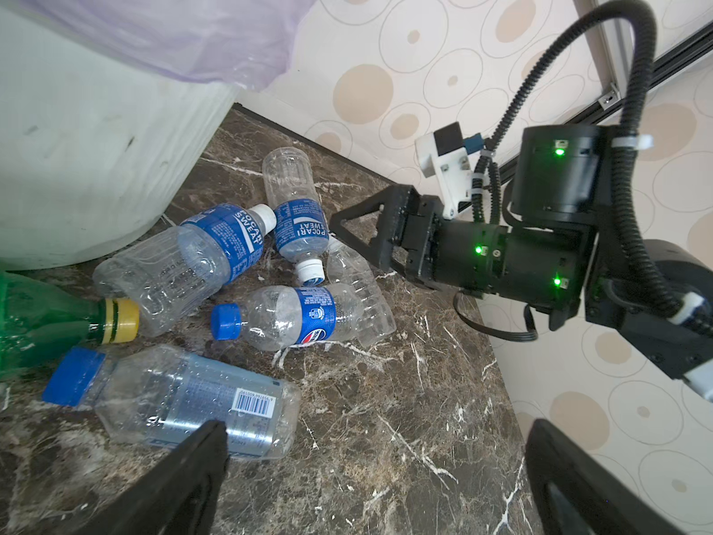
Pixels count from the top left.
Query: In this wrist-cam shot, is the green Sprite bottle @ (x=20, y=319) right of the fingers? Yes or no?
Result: no
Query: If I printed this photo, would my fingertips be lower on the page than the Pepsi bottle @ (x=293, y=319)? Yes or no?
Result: yes
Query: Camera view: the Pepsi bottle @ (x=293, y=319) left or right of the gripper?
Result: left
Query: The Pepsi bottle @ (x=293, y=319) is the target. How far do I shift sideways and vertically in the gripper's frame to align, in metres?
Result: 0.08 metres to the left; 0.09 metres down
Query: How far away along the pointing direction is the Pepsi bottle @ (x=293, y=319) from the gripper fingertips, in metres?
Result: 0.18 metres
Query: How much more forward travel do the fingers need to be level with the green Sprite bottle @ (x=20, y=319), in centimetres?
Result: 8 centimetres
